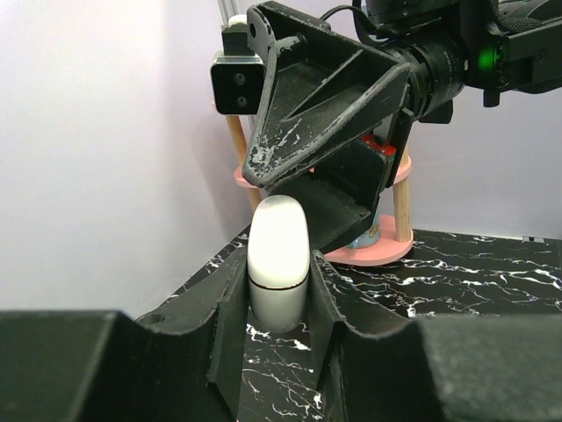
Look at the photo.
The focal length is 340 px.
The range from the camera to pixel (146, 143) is 683 mm.
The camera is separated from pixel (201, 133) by 805 mm.
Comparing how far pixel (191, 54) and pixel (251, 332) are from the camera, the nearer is pixel (251, 332).
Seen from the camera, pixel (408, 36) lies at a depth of 220 mm.
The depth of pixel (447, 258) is 675 mm.
